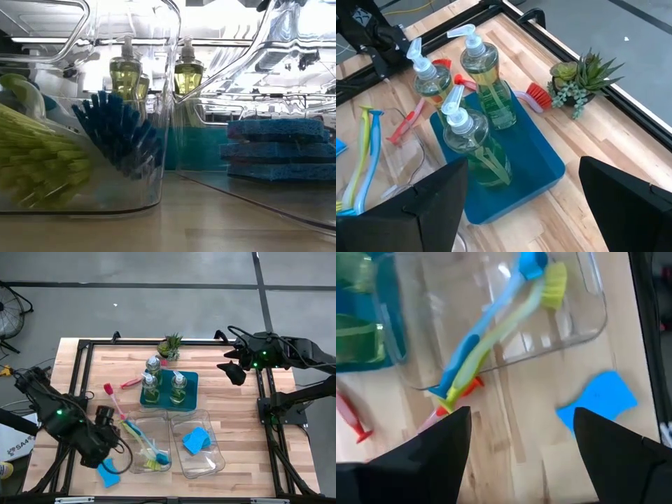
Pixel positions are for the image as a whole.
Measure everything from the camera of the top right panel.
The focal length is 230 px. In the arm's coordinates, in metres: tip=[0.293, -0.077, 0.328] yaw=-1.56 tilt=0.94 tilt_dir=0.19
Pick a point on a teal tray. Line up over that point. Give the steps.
Teal tray: at (547, 171)
Going straight down, the gripper lands at: (557, 237)
Offset right in the picture ~ -0.006 m
Offset up in the picture ~ 0.117 m
Picture right, in the arm's axes = (cos(yaw), sin(yaw)) = (cos(-1.56), sin(-1.56)) = (0.011, -1.000)
Picture up, in the arm's axes = (-sin(yaw), cos(yaw)) = (1.000, 0.011)
Move = offset right * picture right + offset up * picture up = -0.006 * (0.011, -1.000) + 0.117 * (1.000, 0.011) = (0.117, 0.007) m
New position = tip + move = (0.293, -0.077) + (0.117, 0.007) = (0.410, -0.070) m
Length of the move = sqrt(0.117**2 + 0.007**2) = 0.117 m
Lined up before moving (within 0.02 m)? 0.117 >= 0.02, so no
